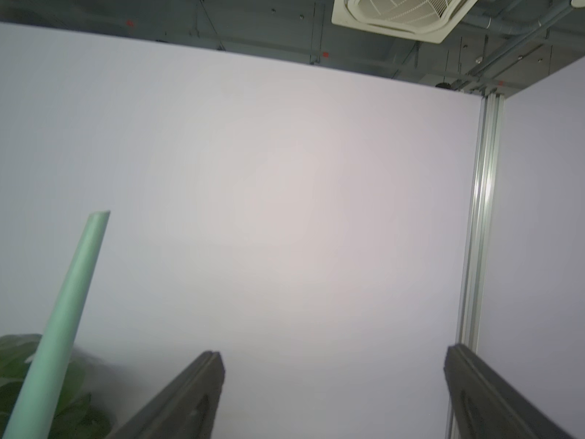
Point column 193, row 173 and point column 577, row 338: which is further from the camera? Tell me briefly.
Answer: Point column 193, row 173 is deeper.
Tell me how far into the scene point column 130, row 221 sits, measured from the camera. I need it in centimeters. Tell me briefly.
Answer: I'd say 51.9cm.
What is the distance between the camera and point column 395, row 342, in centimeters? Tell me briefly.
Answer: Point column 395, row 342 sits about 49.9cm away.
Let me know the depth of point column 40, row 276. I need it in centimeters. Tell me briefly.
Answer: 53.3cm from the camera.
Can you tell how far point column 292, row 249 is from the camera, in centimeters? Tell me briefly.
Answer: Somewhere near 50.2cm.
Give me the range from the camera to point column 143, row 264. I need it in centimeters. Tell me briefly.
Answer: It's roughly 52.2cm from the lens.
